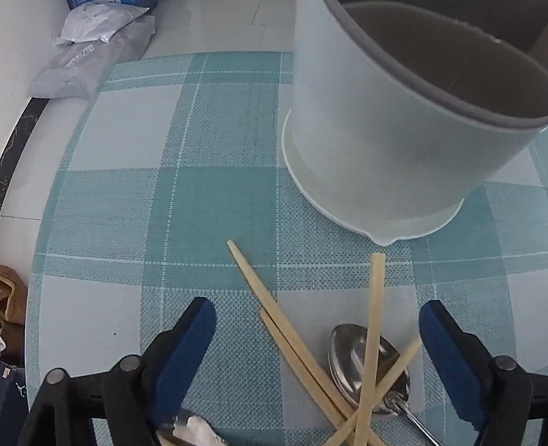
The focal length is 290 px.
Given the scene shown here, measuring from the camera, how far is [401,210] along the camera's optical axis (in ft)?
0.397

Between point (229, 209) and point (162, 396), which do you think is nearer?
point (162, 396)

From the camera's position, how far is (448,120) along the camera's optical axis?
63mm

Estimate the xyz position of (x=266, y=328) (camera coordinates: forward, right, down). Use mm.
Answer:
(138, -5, 51)

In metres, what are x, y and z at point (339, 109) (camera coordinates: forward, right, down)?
(0.086, 0.020, -0.036)

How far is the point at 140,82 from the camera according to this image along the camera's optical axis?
19.8 centimetres

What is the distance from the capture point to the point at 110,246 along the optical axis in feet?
0.491

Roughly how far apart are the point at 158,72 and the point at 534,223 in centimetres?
32.0

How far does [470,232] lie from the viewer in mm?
157

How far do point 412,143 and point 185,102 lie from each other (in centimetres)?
16.5

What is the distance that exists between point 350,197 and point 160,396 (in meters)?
0.107

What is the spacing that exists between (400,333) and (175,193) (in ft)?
0.479

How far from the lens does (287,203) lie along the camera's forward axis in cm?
16.3

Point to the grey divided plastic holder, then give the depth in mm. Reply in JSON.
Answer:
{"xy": [392, 131], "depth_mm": 78}

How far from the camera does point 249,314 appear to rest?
0.140 m

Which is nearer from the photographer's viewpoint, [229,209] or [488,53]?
[488,53]

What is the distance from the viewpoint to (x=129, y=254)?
0.149 m

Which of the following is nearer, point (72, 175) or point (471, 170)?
point (471, 170)
